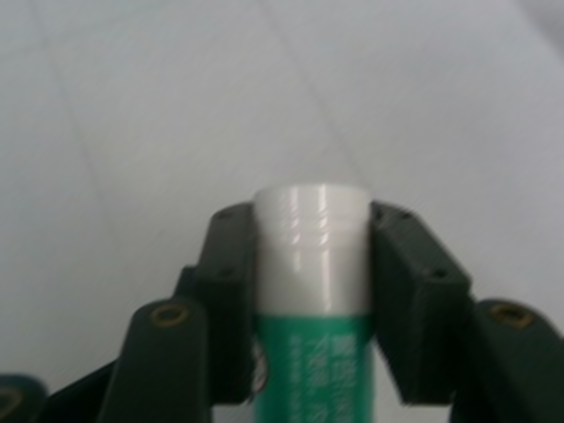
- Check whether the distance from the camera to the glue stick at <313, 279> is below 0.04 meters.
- No.
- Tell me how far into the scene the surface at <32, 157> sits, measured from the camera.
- 0.172 meters.
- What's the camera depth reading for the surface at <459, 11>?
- 0.202 meters.
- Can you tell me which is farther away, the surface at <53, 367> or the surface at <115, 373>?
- The surface at <53, 367>.
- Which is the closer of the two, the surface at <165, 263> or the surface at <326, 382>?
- The surface at <326, 382>.
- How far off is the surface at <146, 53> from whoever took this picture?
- 0.190 meters.
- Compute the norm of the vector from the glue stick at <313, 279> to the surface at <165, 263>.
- 0.085 meters.
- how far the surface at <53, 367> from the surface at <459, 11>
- 0.213 meters.
